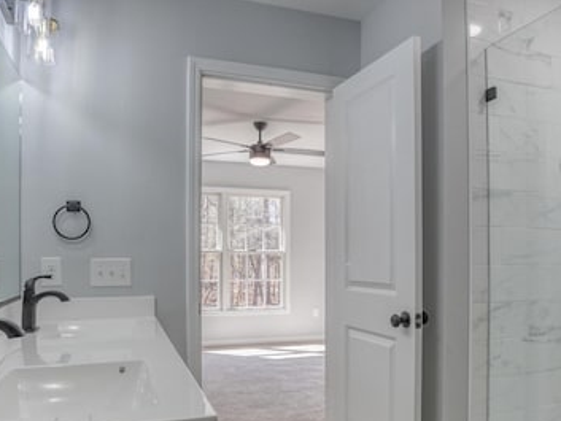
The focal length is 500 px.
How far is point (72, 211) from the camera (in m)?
2.199
